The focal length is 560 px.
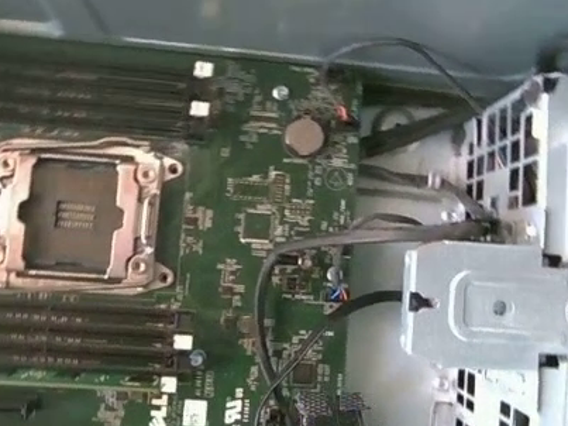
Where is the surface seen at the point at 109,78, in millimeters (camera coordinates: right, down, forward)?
(-90, -70, 290)

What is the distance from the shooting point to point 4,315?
0.906 feet

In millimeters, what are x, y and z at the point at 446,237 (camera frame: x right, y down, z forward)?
(66, 10, 225)

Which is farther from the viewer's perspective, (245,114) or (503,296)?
(245,114)

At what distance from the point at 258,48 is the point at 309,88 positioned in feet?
0.112

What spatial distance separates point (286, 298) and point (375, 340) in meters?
0.057

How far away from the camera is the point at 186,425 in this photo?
0.918 ft

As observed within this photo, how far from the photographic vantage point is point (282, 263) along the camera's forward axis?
0.894ft

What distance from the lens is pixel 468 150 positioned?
1.003ft

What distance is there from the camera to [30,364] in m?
0.275

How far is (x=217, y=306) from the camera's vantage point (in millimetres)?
286

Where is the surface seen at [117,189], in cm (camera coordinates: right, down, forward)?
(-8.4, -1.2, 28.3)

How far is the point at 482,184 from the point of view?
28.3 cm

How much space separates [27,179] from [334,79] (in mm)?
165

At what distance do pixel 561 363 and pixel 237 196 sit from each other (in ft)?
0.553

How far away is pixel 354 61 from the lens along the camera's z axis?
289mm

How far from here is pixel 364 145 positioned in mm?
309

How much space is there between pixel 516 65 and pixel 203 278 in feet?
0.641

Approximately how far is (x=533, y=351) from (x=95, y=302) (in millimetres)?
203

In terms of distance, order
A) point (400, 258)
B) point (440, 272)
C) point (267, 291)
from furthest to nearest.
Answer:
point (400, 258), point (267, 291), point (440, 272)

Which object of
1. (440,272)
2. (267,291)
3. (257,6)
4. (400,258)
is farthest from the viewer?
(400,258)

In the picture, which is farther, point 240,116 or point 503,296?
point 240,116
